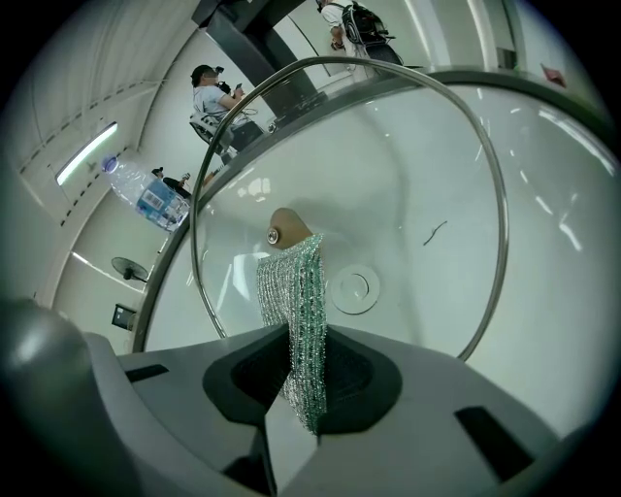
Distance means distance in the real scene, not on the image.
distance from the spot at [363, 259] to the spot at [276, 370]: 14.5 cm
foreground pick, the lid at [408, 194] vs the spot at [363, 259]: the lid at [408, 194]
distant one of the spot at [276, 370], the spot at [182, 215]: the spot at [182, 215]
